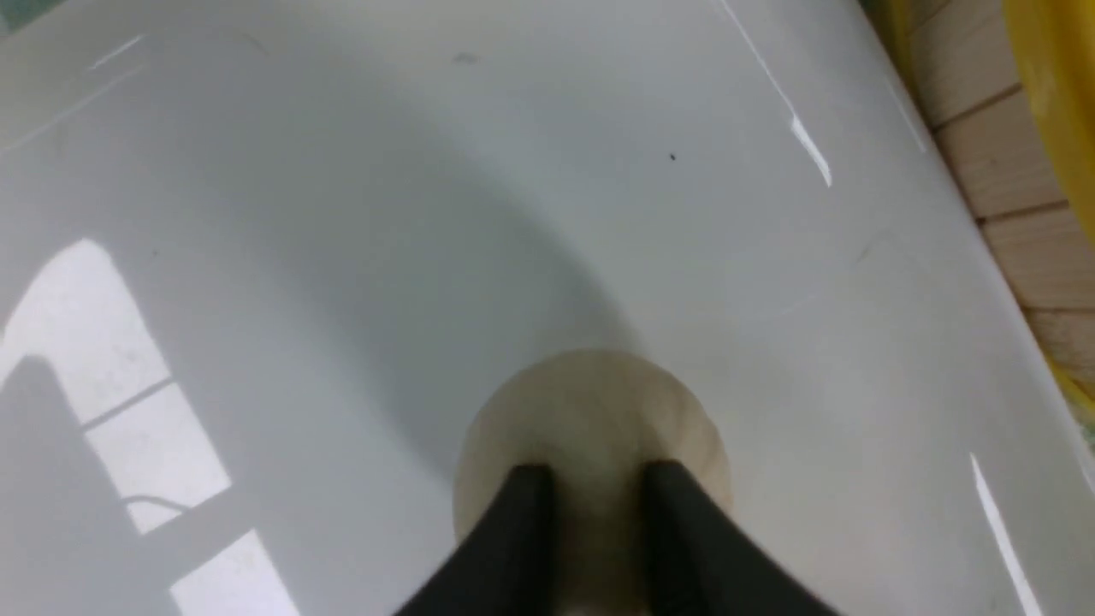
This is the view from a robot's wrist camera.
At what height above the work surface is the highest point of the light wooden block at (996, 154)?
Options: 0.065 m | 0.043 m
0.043 m
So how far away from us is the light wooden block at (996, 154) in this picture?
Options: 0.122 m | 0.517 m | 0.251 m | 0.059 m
0.122 m
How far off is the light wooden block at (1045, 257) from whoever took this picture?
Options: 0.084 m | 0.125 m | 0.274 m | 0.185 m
0.125 m
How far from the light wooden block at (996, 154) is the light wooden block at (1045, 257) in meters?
0.019 m
